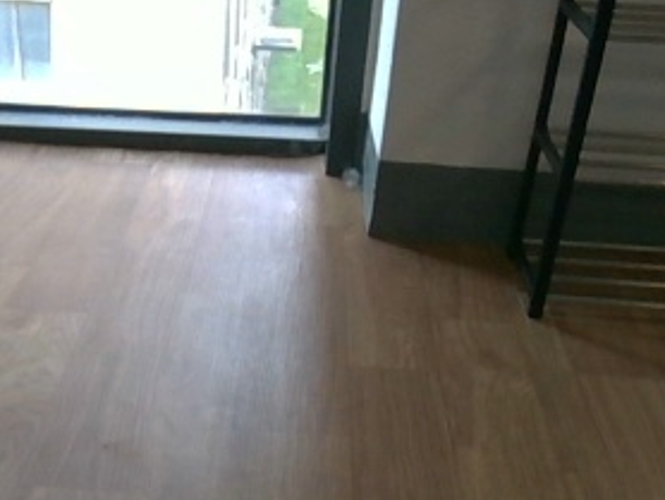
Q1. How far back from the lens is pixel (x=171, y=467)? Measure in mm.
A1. 884 millimetres

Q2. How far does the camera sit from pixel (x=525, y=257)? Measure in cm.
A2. 132.9 centimetres

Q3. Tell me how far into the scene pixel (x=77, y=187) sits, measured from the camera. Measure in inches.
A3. 59.2 inches

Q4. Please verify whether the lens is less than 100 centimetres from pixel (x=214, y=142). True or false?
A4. False

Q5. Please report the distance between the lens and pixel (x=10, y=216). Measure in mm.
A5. 1392 millimetres

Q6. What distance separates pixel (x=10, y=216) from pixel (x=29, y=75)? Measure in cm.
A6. 46.6 centimetres

